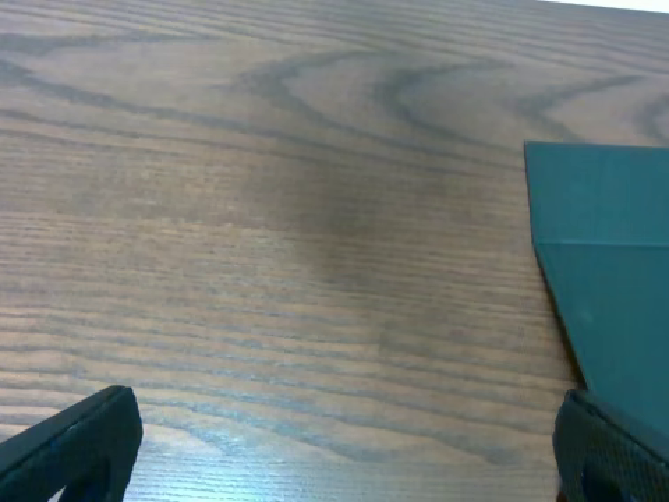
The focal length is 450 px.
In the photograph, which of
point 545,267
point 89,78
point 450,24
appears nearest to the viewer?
point 545,267

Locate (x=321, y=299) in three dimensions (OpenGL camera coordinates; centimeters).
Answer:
(-0.8, -3.1, -29.5)

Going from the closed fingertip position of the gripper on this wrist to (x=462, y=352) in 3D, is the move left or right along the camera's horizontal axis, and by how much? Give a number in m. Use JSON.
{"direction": "right", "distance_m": 0.082}

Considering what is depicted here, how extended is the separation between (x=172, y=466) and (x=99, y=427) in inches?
8.41

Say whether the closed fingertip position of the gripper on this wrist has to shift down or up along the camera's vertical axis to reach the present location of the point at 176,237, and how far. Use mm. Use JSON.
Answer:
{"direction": "up", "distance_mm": 43}

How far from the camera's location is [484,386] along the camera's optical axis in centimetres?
28.7

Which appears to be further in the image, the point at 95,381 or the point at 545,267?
the point at 545,267

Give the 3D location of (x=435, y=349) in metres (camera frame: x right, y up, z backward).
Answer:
(0.065, -0.063, -0.291)

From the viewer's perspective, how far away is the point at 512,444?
0.279 metres

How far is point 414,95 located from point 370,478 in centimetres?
26.4

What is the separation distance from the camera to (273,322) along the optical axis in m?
0.290

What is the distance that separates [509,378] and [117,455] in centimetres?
25.7

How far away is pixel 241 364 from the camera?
0.283 meters

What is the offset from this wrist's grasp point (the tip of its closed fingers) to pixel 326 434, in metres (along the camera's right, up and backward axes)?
(-0.006, -0.078, -0.180)

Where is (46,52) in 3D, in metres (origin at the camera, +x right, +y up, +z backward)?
(-0.209, 0.144, -0.330)

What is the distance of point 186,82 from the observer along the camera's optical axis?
0.329 meters

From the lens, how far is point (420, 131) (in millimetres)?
329

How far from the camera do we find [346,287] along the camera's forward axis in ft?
0.978

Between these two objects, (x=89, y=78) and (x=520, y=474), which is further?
(x=89, y=78)

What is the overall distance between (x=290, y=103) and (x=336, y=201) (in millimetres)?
82

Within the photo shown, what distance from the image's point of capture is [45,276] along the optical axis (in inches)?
11.42

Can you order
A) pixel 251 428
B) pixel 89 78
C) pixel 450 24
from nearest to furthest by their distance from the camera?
pixel 251 428 < pixel 89 78 < pixel 450 24

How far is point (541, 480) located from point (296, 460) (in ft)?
0.498

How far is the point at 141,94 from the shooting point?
0.326 metres

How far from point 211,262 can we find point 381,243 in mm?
113

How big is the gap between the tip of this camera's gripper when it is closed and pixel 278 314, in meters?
0.200
